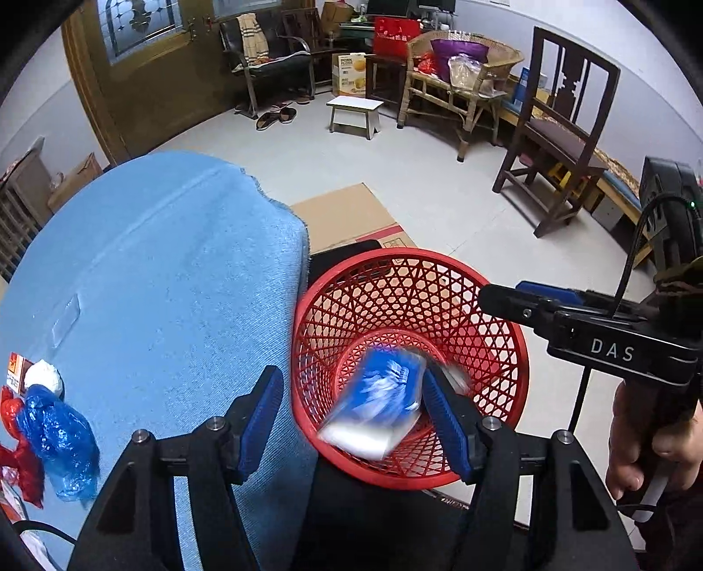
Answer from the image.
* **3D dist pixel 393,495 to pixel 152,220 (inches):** 15.8
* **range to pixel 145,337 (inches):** 7.3
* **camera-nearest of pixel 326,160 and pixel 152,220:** pixel 152,220
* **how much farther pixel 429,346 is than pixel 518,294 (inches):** 9.5
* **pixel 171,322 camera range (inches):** 7.6
